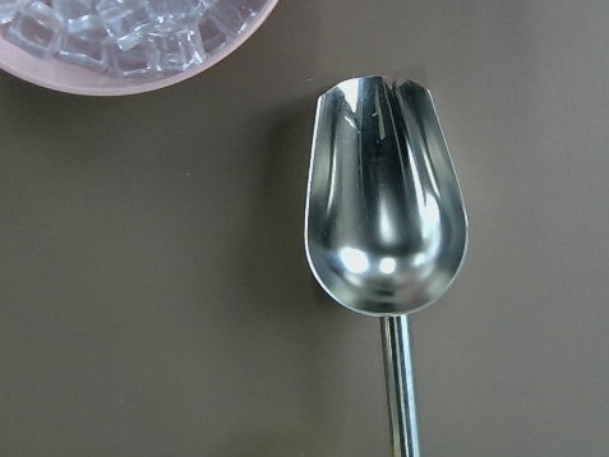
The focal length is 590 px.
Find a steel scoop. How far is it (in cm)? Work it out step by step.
Location: (384, 215)
Opposite edges: (312, 269), (458, 269)
Span in pixels = 458 - 312 = 146 px
Actual span ≈ 8.9 cm
Distance = focal length * actual span / span in pixels = 590 * 8.9 / 146 = 36.0 cm
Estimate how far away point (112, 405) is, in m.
0.398
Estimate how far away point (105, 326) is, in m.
0.394
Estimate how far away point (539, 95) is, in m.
0.395
